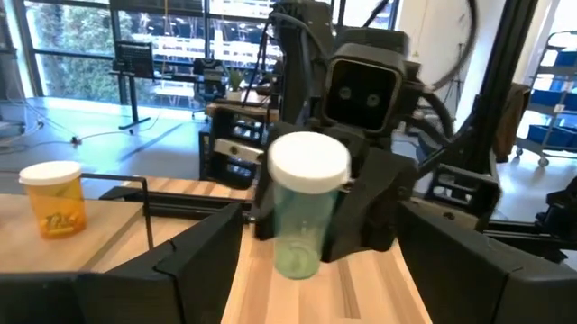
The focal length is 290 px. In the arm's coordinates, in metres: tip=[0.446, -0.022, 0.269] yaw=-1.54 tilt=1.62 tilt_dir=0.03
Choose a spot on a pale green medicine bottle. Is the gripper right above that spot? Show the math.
Pale green medicine bottle: pixel (309, 157)
Going straight down, the gripper lands at: (318, 215)
Error right in the picture: about -0.006 m
Error up in the picture: about -0.005 m (measured parallel to the ground, though from here the point appears above the landing spot)
Picture right, in the arm's axes = (cos(yaw), sin(yaw)) = (cos(-1.54), sin(-1.54)) = (0.031, -1.000)
Picture up, in the arm's axes = (-sin(yaw), cos(yaw)) = (1.000, 0.031)
Move = error right * picture right + error up * picture up = -0.006 * (0.031, -1.000) + (-0.005) * (1.000, 0.031) = (-0.005, 0.006) m
Goal = tip + move = (0.446, -0.022) + (-0.005, 0.006) = (0.441, -0.016) m
Length of the move = sqrt((-0.005)^2 + 0.006^2) = 0.008 m
Lined up (within 0.02 m)? 0.008 < 0.02, so yes
